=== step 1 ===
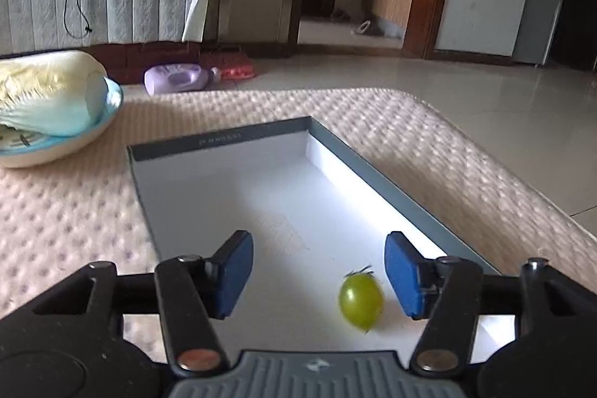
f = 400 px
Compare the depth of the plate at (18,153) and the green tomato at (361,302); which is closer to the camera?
green tomato
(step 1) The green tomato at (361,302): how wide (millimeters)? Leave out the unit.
27
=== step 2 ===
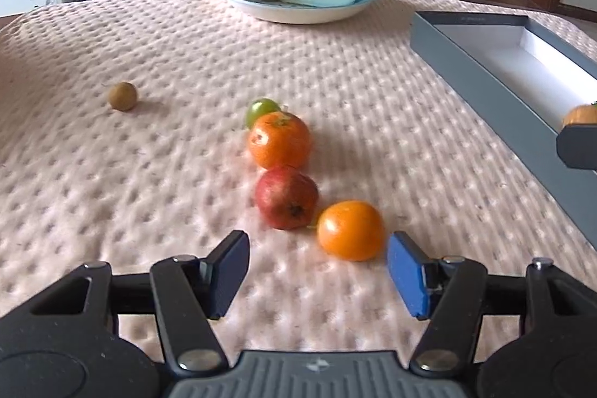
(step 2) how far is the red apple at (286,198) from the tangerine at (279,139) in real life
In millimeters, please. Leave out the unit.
47
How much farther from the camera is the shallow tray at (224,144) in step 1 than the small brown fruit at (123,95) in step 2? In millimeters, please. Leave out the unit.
48
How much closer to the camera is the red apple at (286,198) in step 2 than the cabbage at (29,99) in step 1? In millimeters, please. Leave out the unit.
107
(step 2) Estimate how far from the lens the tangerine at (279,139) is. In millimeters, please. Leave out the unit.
241
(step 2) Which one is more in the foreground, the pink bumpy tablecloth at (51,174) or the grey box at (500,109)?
pink bumpy tablecloth
